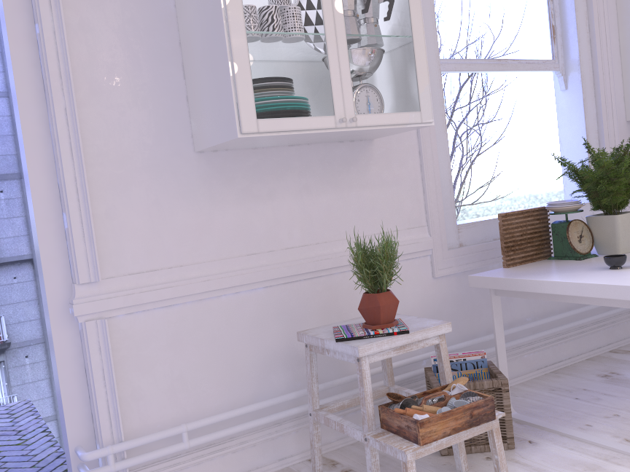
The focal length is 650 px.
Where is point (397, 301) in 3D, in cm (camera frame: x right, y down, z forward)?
(28, 22, 219)

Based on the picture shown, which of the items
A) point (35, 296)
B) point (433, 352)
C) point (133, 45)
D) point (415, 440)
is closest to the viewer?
point (415, 440)

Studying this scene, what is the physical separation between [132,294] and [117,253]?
153mm

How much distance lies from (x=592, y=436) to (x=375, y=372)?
2.80 ft

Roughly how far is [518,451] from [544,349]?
3.49 ft

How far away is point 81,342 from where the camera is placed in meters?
2.22

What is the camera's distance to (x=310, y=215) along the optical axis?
263 centimetres

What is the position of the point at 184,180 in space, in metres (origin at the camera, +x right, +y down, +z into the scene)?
(-0.47, -0.20, 2.36)

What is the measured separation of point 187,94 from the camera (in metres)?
2.36

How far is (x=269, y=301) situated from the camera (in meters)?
2.53

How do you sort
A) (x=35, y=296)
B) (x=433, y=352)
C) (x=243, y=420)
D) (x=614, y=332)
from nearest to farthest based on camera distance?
(x=243, y=420), (x=433, y=352), (x=614, y=332), (x=35, y=296)

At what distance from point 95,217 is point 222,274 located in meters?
0.50

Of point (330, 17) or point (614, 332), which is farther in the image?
point (614, 332)

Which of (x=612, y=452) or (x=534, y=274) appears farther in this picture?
(x=534, y=274)

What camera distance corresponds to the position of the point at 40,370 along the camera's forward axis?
17.0ft

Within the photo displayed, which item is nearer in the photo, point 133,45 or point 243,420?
point 133,45

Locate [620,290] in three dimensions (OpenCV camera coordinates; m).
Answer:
(0.99, 0.18, 2.11)

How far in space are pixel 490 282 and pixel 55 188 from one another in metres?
1.67

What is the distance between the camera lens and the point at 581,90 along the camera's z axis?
3.58m

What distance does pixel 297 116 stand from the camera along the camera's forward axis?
2.15 meters

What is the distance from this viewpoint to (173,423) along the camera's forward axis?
2327 millimetres

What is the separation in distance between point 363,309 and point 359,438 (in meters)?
0.42

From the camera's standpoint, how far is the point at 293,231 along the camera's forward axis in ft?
8.49
